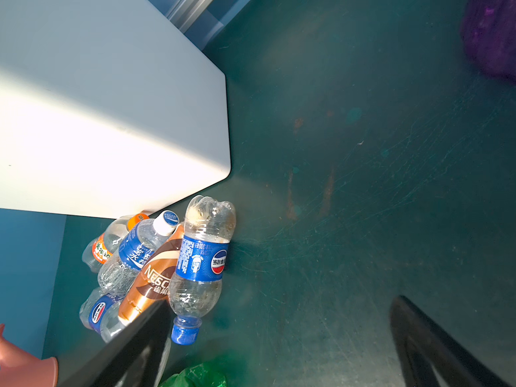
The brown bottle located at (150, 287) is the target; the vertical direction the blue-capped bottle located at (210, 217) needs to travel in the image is down.
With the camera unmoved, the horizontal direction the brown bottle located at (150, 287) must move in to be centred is right.
